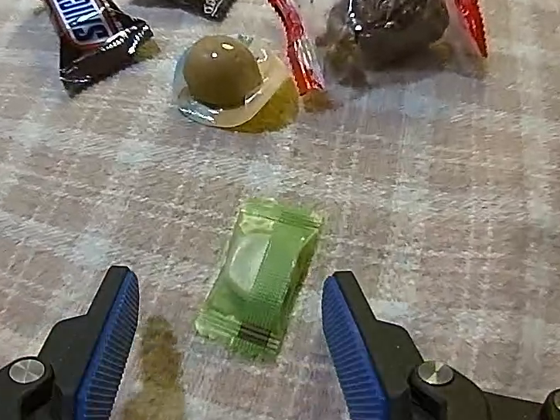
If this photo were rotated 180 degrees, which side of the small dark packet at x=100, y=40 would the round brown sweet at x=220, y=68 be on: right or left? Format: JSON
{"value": "left"}

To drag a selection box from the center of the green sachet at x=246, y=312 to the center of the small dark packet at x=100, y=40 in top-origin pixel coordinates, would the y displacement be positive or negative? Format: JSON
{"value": "negative"}

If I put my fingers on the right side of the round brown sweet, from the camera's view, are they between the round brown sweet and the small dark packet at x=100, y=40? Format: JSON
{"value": "no"}

